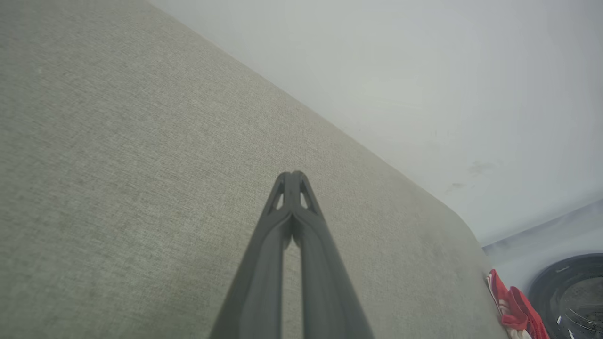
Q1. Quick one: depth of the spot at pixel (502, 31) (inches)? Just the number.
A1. 20.2

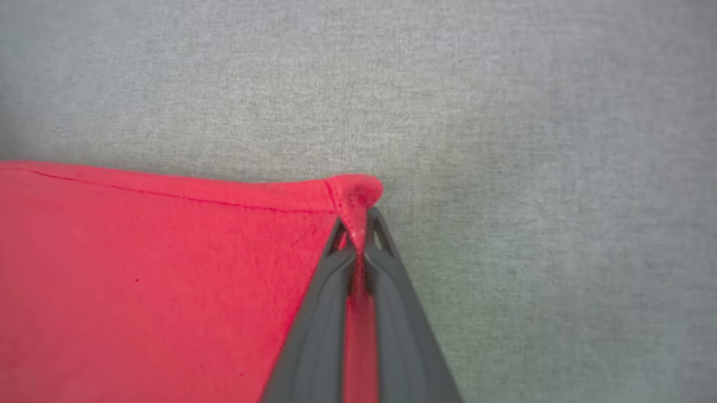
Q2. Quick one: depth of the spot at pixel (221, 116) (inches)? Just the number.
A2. 6.2

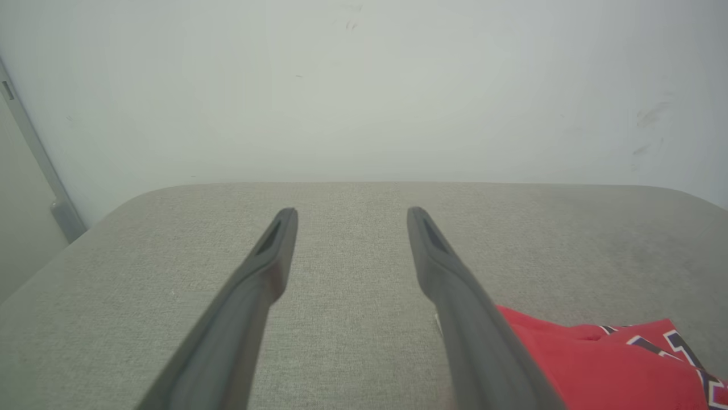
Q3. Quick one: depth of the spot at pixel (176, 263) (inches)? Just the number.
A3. 12.4

